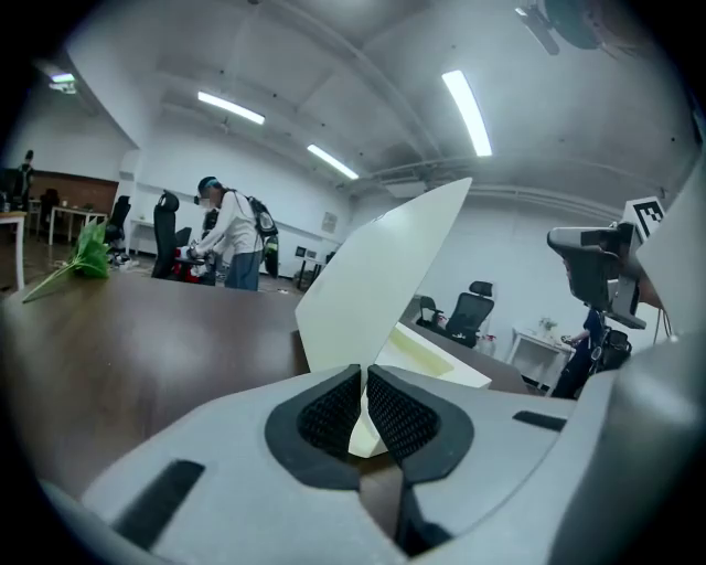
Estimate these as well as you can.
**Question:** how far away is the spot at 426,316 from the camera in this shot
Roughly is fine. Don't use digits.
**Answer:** two hundred twenty-eight centimetres

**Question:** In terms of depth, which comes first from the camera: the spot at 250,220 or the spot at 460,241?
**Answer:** the spot at 250,220

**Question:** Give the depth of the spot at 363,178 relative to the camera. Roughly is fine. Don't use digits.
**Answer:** three hundred eighty-six centimetres

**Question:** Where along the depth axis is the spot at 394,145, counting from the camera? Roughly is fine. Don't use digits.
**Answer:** two hundred sixty-three centimetres

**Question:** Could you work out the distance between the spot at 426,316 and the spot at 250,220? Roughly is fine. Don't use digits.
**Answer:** two hundred thirty-eight centimetres

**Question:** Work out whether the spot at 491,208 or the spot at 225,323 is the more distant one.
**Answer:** the spot at 491,208

